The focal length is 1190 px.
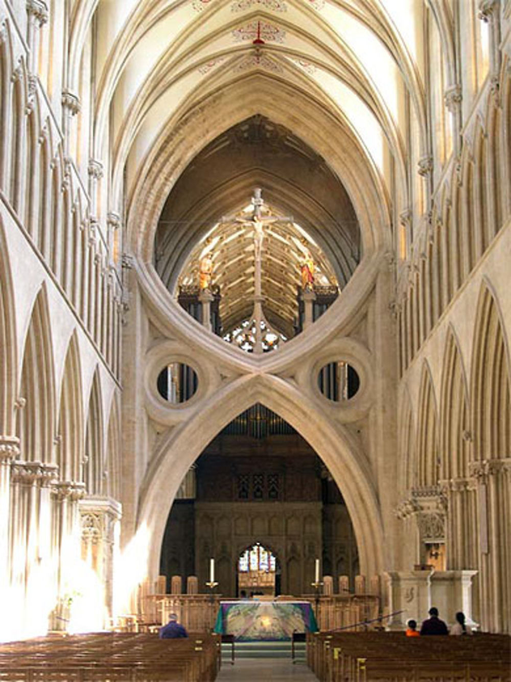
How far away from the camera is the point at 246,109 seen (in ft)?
113

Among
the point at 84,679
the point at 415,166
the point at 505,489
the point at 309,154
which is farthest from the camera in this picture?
the point at 309,154

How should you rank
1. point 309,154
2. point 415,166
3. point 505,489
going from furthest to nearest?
point 309,154
point 415,166
point 505,489

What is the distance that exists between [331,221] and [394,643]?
2501 cm

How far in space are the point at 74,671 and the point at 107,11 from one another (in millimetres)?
20105

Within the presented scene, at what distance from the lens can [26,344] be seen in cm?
2092

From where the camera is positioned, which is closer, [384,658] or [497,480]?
[384,658]

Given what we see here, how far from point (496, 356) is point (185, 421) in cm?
1299

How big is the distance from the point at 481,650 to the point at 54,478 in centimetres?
1095

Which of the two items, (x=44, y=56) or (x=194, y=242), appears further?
(x=194, y=242)

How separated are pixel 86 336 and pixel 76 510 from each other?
375cm

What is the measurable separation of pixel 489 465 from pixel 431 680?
10525 mm

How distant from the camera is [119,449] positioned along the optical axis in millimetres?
31422

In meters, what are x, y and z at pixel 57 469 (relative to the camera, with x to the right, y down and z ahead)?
(-3.77, 2.45, 22.70)

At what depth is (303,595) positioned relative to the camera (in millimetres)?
32656

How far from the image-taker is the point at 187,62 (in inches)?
1236

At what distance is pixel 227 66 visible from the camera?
1287 inches

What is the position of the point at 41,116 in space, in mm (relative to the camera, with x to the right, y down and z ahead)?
(-3731, -3914, 20812)

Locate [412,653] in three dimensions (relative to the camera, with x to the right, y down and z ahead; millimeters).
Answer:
(1609, 3203, 12258)

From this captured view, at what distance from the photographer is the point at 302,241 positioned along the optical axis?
43.4m

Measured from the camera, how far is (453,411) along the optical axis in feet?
82.0

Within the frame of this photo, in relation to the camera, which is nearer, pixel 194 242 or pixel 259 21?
pixel 259 21

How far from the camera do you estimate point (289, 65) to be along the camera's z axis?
32.5m
